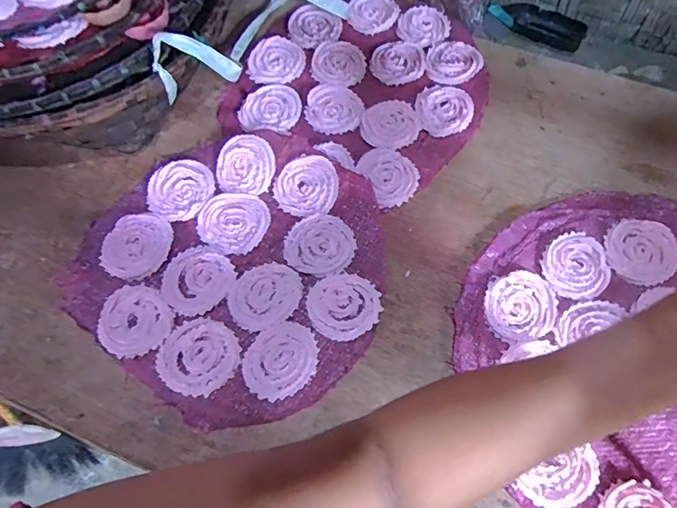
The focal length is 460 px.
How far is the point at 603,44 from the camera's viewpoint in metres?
0.705

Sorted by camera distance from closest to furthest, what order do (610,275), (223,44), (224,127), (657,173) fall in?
(610,275) < (657,173) < (224,127) < (223,44)

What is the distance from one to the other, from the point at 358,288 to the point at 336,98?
0.260 metres

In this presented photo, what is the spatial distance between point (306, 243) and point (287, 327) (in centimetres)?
9.6

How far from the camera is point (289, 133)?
0.589 metres

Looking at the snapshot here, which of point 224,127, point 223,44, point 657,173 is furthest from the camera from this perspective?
point 223,44

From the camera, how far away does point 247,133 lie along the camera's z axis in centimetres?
58.7

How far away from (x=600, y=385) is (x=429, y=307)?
0.738ft

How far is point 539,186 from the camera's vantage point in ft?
1.706

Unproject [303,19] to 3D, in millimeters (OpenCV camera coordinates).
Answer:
(-44, -330, 675)

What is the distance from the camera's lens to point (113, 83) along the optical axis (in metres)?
0.553

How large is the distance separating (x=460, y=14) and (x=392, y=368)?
56.3cm

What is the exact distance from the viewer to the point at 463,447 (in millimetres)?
277

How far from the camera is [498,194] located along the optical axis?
20.55 inches

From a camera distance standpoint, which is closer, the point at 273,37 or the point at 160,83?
the point at 160,83

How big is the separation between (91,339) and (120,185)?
0.625ft

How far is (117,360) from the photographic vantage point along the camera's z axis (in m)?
0.501

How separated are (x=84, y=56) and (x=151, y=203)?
6.32 inches

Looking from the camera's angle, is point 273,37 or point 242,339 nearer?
point 242,339

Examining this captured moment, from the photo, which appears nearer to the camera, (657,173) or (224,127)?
(657,173)

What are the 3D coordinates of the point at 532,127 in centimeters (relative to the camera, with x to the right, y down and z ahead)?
(24.3, -15.8, 55.6)

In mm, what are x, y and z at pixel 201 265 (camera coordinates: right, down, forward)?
(-144, 13, 525)

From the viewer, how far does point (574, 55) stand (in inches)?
27.54
